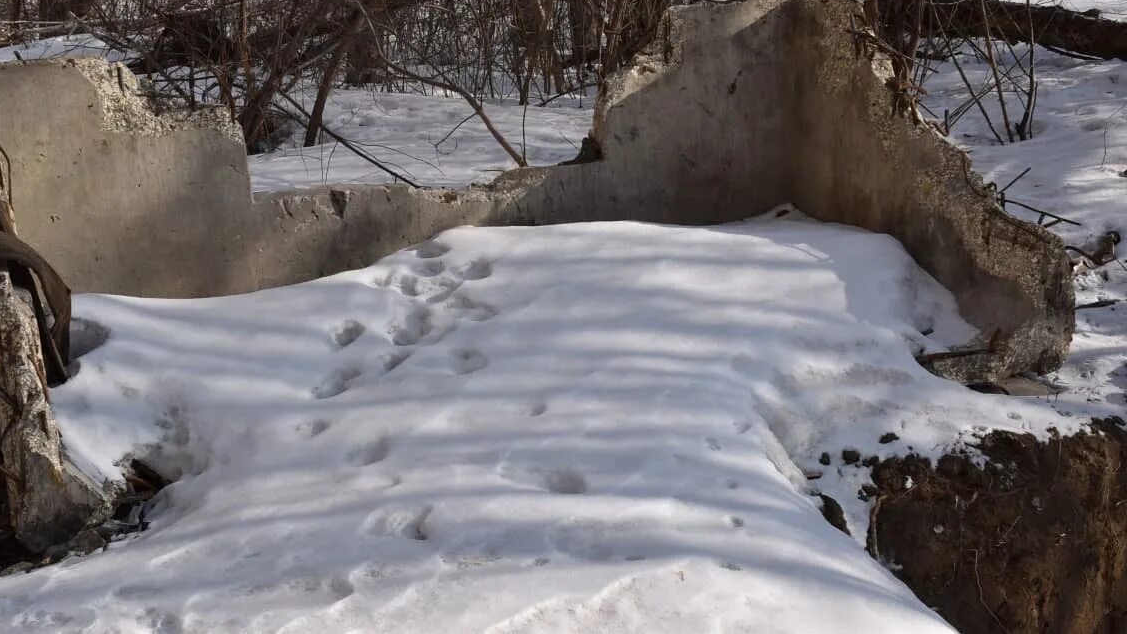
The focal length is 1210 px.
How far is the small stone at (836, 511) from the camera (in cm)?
305.7
